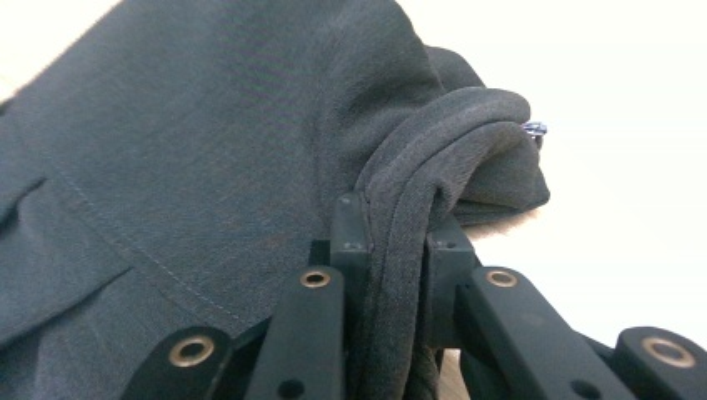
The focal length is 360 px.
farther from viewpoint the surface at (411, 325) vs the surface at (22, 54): the surface at (22, 54)
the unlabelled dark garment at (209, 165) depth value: 0.142 m
